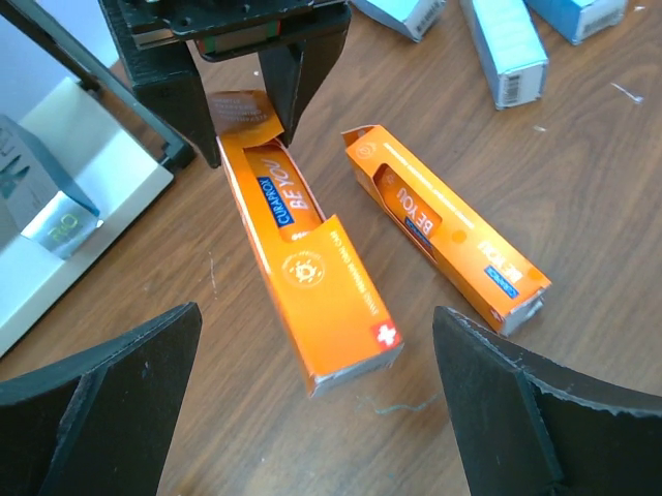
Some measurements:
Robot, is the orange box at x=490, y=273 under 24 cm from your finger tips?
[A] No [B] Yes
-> [B]
